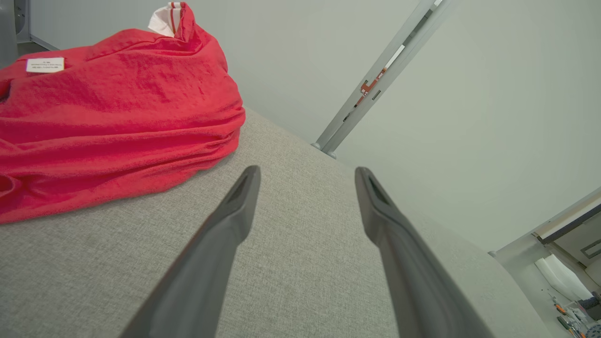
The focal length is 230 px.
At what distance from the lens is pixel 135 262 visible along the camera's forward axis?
16.7cm

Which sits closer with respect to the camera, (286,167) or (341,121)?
(286,167)

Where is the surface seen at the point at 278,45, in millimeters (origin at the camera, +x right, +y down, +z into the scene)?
(-60, -331, 642)

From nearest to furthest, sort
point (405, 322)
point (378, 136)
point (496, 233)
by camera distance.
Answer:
point (405, 322), point (378, 136), point (496, 233)

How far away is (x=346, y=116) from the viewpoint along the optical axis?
74.4 centimetres

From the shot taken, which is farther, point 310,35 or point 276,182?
point 310,35

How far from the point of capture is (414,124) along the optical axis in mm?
737

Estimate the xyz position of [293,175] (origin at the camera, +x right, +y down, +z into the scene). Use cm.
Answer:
(-1.0, 1.9, 34.2)

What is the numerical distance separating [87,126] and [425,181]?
3.057ft

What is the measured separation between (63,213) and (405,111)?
77.9 centimetres

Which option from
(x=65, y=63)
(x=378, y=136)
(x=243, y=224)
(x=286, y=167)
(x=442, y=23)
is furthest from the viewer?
(x=378, y=136)

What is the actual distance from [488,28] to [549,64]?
225mm

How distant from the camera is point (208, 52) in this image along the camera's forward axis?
0.268 metres

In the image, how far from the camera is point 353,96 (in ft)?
2.324

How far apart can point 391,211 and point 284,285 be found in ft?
0.567

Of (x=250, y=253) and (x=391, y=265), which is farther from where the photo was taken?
(x=250, y=253)

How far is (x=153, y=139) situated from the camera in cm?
20.7

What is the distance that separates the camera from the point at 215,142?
252mm

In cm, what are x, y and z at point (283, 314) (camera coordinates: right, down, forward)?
(-1.4, 13.2, 19.6)

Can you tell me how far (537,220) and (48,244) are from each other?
1410 mm

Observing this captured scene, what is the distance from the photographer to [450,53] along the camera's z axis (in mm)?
622

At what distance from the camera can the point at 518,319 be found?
16.41 inches

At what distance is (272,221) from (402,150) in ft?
2.186
